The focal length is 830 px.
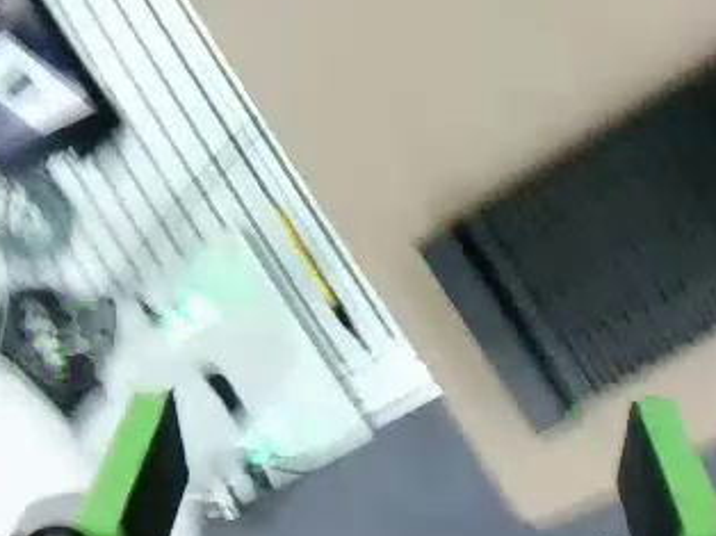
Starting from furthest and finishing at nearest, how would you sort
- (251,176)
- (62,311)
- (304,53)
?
1. (62,311)
2. (251,176)
3. (304,53)

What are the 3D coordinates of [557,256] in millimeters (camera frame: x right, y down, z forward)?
(145, -7, 581)

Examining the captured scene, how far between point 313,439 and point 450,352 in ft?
0.794

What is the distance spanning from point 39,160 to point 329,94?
1.049 ft

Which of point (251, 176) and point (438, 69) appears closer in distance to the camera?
point (438, 69)

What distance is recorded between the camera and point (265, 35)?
62.1 centimetres

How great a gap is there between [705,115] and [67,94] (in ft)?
1.994

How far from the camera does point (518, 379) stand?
585 millimetres

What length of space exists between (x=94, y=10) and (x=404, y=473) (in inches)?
47.95

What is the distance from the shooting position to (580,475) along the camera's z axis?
0.641 metres

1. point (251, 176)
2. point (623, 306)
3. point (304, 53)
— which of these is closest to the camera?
point (623, 306)

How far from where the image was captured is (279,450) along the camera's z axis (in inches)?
32.85

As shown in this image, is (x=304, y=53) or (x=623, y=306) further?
(x=304, y=53)

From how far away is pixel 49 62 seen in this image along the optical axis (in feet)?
2.585

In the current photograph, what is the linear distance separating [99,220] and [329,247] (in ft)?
0.867

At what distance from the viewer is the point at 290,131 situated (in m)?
0.635

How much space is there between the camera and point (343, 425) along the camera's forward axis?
2.681 feet

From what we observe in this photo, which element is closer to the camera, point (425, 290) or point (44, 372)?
point (425, 290)

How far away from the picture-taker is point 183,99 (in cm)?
79.7

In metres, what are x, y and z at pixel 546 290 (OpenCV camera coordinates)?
(0.138, 0.018, 0.589)

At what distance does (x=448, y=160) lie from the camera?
0.608 m

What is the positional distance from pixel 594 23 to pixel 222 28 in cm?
29.2

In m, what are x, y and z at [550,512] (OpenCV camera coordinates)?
(0.160, 0.208, 0.656)
